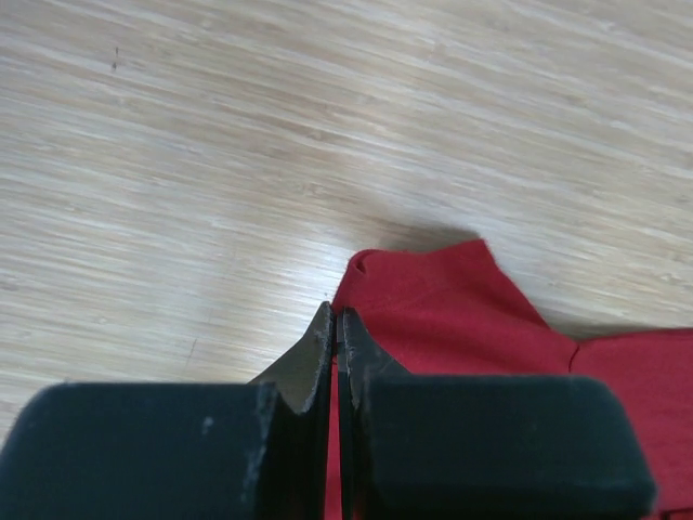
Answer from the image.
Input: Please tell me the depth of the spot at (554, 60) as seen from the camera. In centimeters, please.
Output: 26.3
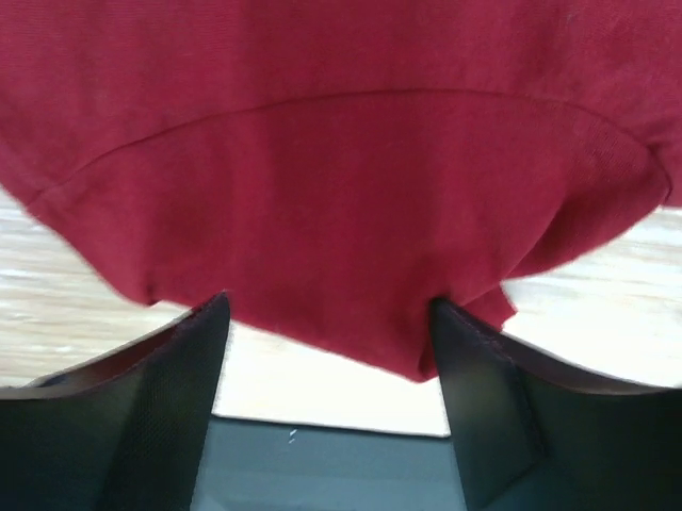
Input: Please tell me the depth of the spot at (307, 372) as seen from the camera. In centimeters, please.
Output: 18.9
